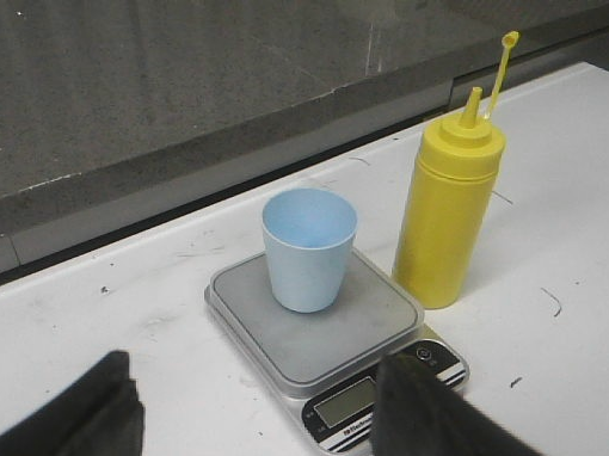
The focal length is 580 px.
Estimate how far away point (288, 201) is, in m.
0.471
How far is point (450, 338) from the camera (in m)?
0.514
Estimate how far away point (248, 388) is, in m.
0.476
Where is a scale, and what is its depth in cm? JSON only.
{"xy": [317, 358], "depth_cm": 45.2}
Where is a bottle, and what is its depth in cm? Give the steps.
Pixel: (462, 148)
Opposite edges: (418, 155), (496, 177)
Span in the image = sqrt((496 - 418)^2 + (177 - 155)^2) = 81 px
True span ≈ 6.0 cm
Depth = focal length * true span / span in the image = 580 * 6.0 / 81 = 43.0 cm
